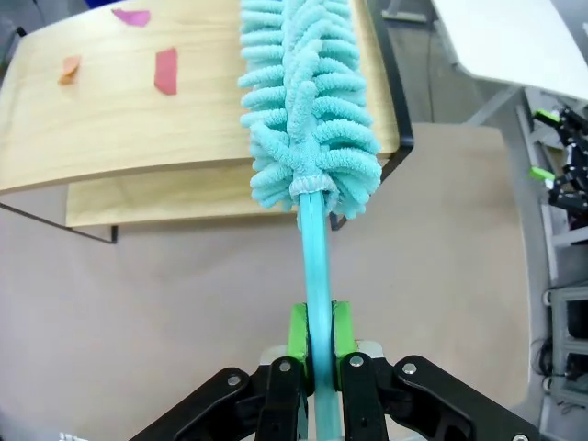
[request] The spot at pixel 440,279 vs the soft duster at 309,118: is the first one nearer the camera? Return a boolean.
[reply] False
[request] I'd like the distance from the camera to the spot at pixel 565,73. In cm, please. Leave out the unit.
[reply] 73.6
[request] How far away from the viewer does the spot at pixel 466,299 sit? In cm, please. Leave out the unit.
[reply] 56.4
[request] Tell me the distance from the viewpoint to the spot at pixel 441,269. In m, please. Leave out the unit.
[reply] 0.571
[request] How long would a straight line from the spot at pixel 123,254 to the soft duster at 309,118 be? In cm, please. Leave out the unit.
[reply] 53.6
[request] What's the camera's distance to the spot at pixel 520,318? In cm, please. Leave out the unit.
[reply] 56.6
